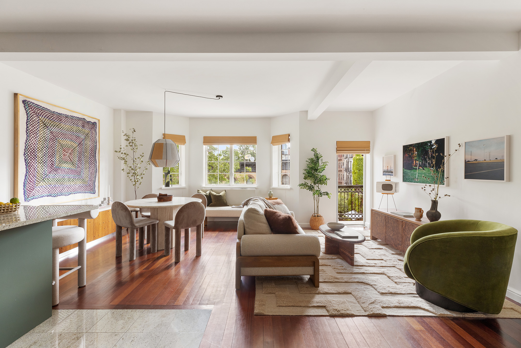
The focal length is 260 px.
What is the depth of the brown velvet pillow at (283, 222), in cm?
287.1
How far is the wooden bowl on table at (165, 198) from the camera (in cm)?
407.8
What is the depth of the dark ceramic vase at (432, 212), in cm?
327.9
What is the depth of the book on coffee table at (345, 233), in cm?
336.1
